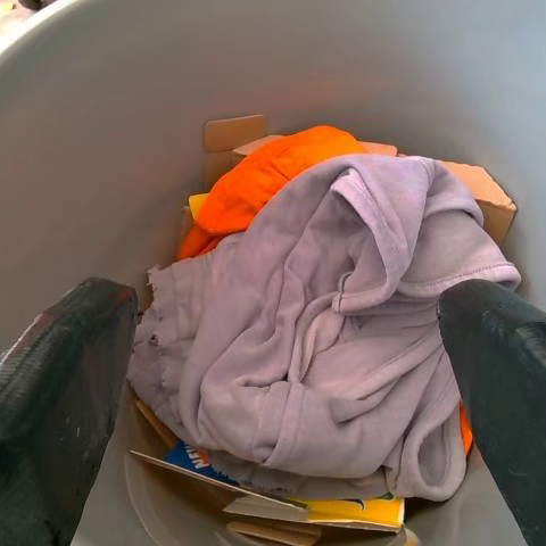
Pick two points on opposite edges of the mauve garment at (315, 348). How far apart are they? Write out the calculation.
Real size ≈ 19.7 cm
Endpoints: (274, 491), (371, 156)
Size in pixels = √((371 - 274)² + (491 - 156)²) = 349 px
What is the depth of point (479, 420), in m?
0.087
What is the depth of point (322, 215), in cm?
30.3
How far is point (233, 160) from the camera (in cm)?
35.2
